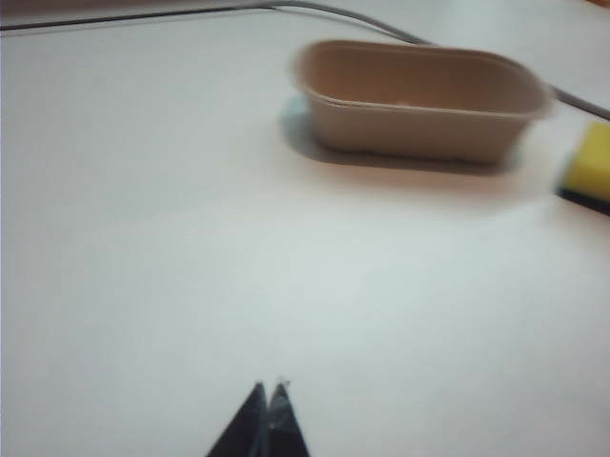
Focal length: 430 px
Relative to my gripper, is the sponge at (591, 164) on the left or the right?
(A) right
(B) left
(A) right
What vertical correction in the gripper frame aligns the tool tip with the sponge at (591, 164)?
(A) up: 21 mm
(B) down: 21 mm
(B) down: 21 mm
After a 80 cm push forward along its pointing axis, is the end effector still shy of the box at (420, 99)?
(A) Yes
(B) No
(B) No
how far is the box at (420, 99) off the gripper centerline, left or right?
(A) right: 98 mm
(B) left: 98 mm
(A) right: 98 mm
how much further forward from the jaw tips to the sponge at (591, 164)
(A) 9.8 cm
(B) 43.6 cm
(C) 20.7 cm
(C) 20.7 cm
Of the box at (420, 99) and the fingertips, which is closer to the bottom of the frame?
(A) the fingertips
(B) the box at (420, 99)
(A) the fingertips
